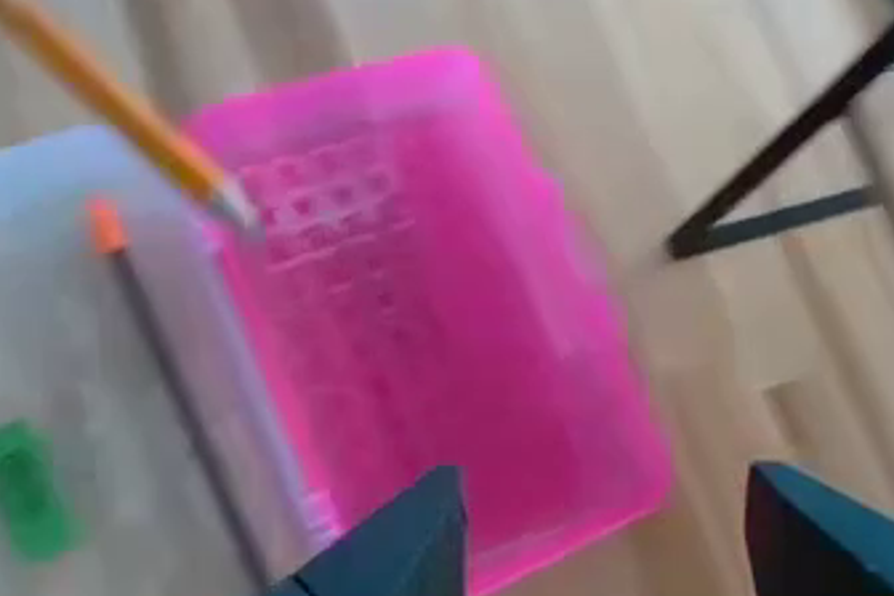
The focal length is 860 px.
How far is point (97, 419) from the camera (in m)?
0.325
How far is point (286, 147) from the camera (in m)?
0.372
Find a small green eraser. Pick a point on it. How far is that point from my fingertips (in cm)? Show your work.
Where the fingertips would meet: pixel (616, 500), depth ≈ 10.9 cm
Small green eraser: pixel (9, 450), depth ≈ 30.9 cm
Ahead = object depth - fingertip depth = 30.9 - 10.9 = 20.0 cm
Right of the fingertips ≈ -20.0 cm
Down from the fingertips ≈ 1.7 cm
Straight-line distance = √(ahead² + right² + down²) = √(20.0² + (-20.0)² + 1.7²) = 28.3 cm
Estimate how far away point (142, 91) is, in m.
0.367
